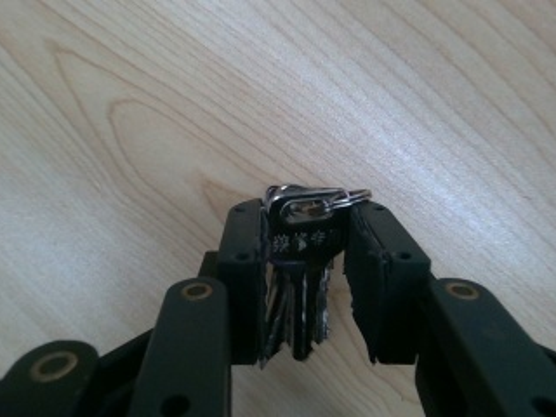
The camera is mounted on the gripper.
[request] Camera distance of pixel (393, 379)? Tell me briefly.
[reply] The distance from the camera to pixel (393, 379) is 127mm.
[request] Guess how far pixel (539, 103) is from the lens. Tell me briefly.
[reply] From the lens, pixel (539, 103) is about 124mm away.
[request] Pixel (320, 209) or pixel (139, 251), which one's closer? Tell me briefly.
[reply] Of pixel (139, 251) and pixel (320, 209), the shallower in depth is pixel (320, 209).
